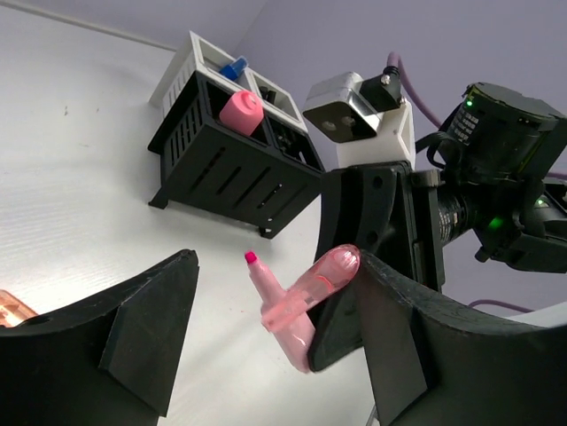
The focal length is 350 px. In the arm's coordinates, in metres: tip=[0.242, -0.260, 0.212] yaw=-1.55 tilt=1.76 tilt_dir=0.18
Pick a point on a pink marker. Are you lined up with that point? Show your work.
Pink marker: pixel (333, 271)
Spot straight below the gripper: (104, 419)
Error right in the image: about 0.035 m
Error up in the image: about 0.010 m
Image right, in the arm's axes = (cos(yaw), sin(yaw)) = (cos(-1.55), sin(-1.55)) = (0.021, -1.000)
Image up, in the arm's axes = (-sin(yaw), cos(yaw)) = (1.000, 0.021)
Move = error right * image right + error up * image up = 0.035 * (0.021, -1.000) + 0.010 * (1.000, 0.021) = (0.011, -0.035) m
Target = tip + move = (0.242, -0.260) + (0.011, -0.035) = (0.253, -0.295) m
Length of the move = sqrt(0.011^2 + (-0.035)^2) = 0.037 m
Lined up (within 0.02 m)? 0.037 >= 0.02, so no
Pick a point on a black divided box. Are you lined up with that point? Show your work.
Black divided box: pixel (259, 179)
Spot straight below the gripper: (104, 419)
Error right in the image: about 0.046 m
Error up in the image: about 0.249 m
Image right, in the arm's axes = (cos(yaw), sin(yaw)) = (cos(-1.55), sin(-1.55)) = (0.021, -1.000)
Image up, in the arm's axes = (-sin(yaw), cos(yaw)) = (1.000, 0.021)
Move = error right * image right + error up * image up = 0.046 * (0.021, -1.000) + 0.249 * (1.000, 0.021) = (0.250, -0.041) m
Target = tip + move = (0.242, -0.260) + (0.250, -0.041) = (0.492, -0.301) m
Length of the move = sqrt(0.250^2 + (-0.041)^2) = 0.253 m
Lined up (within 0.02 m)? 0.253 >= 0.02, so no
